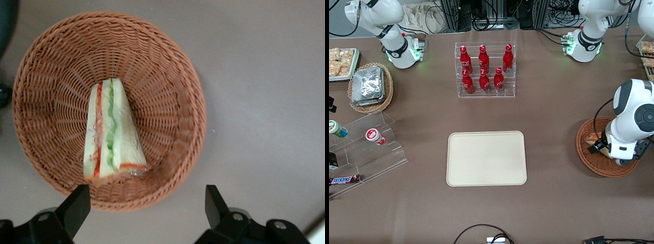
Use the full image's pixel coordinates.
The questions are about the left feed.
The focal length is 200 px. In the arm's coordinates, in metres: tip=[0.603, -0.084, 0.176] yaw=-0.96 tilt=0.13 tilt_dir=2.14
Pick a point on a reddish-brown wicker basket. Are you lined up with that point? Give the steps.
Reddish-brown wicker basket: pixel (167, 76)
Where the gripper would land: (168, 141)
Error right in the image: about 0.001 m
Error up in the image: about 0.102 m
Image right, in the arm's axes = (cos(yaw), sin(yaw)) = (cos(-0.96), sin(-0.96)) = (0.574, -0.819)
Image up, in the arm's axes = (-sin(yaw), cos(yaw)) = (0.819, 0.574)
Move = error right * image right + error up * image up = 0.001 * (0.574, -0.819) + 0.102 * (0.819, 0.574) = (0.084, 0.058) m
New position = tip + move = (0.603, -0.084) + (0.084, 0.058) = (0.687, -0.026) m
Distance to move = sqrt(0.084^2 + 0.058^2) = 0.102 m
Lined up (within 0.02 m)? 0.102 >= 0.02, so no
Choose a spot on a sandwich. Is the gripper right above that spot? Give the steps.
Sandwich: pixel (110, 132)
Where the gripper would land: (168, 141)
Error right in the image: about -0.061 m
Error up in the image: about 0.032 m
Image right, in the arm's axes = (cos(yaw), sin(yaw)) = (cos(-0.96), sin(-0.96)) = (0.574, -0.819)
Image up, in the arm's axes = (-sin(yaw), cos(yaw)) = (0.819, 0.574)
Move = error right * image right + error up * image up = -0.061 * (0.574, -0.819) + 0.032 * (0.819, 0.574) = (-0.009, 0.068) m
New position = tip + move = (0.603, -0.084) + (-0.009, 0.068) = (0.594, -0.016) m
Distance to move = sqrt((-0.009)^2 + 0.068^2) = 0.069 m
Lined up (within 0.02 m)? 0.069 >= 0.02, so no
